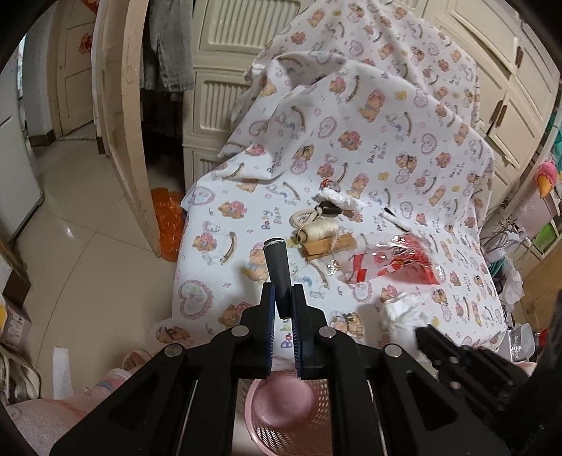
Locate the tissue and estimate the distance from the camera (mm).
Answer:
(400,312), 147 mm

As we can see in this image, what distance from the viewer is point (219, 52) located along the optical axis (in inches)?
14.31

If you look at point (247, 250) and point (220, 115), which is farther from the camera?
point (220, 115)

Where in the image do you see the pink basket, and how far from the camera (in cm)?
[284,414], 40.7 cm

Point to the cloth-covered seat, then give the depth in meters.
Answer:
(228,280), 0.189 meters

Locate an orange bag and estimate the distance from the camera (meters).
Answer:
[168, 221], 0.588 meters

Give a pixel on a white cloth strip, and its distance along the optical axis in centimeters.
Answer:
(340,200), 28.6 centimeters

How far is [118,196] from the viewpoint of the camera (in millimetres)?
745

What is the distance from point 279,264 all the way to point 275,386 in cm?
49.5

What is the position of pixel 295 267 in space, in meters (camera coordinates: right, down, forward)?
(0.016, 0.034, 0.217)

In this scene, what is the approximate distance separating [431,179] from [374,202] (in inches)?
4.55

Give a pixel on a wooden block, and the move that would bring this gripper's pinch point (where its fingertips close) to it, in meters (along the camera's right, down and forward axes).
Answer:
[325,247], offset (0.049, -0.021, 0.094)

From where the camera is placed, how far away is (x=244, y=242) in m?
0.222

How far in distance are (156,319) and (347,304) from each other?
0.568 metres

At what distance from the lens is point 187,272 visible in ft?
0.598

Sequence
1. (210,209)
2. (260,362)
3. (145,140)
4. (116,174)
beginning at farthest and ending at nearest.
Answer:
1. (145,140)
2. (116,174)
3. (210,209)
4. (260,362)

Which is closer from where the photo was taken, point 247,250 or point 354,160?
point 247,250

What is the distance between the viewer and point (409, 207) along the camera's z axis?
0.339 meters

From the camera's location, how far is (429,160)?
10.51 inches

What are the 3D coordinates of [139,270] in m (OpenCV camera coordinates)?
(-0.460, 0.120, 0.594)

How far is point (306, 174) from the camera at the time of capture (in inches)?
12.22

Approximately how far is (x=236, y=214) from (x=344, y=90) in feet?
0.671

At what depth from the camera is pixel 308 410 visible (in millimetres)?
420
